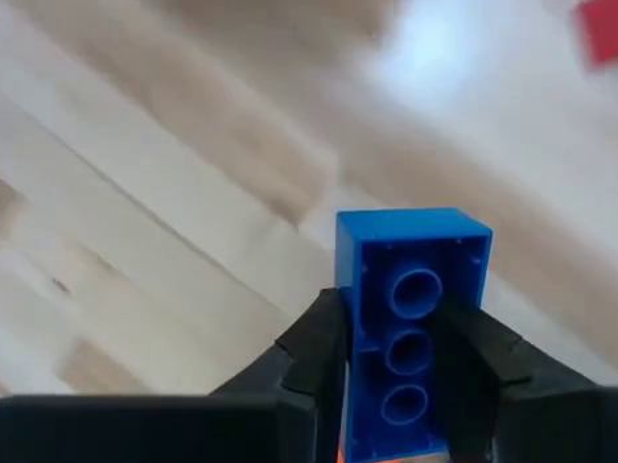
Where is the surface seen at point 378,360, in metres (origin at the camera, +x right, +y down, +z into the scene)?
(0.016, 0.030, 0.099)

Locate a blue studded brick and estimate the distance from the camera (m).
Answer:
(415, 281), 0.097 m

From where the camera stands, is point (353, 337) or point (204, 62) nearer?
point (353, 337)

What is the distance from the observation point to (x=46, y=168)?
25.8 cm

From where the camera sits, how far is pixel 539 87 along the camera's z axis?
19.1 centimetres

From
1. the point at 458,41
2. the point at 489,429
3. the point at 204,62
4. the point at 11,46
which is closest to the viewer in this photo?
the point at 489,429

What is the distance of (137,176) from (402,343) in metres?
0.195

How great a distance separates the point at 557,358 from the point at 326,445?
18.3 cm

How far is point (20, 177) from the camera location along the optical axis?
0.263 metres

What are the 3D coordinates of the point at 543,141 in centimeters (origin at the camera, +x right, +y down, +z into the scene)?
(11.1, -4.2, 19.5)

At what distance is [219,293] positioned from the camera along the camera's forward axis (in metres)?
0.246

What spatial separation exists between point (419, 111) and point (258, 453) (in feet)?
0.635

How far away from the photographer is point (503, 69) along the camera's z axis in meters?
0.194

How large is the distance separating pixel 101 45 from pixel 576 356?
29.9 cm

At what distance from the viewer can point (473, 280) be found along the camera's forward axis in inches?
3.71

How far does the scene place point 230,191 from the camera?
234 millimetres

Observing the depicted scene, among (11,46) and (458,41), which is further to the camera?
(11,46)

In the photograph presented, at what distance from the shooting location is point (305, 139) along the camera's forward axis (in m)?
0.220
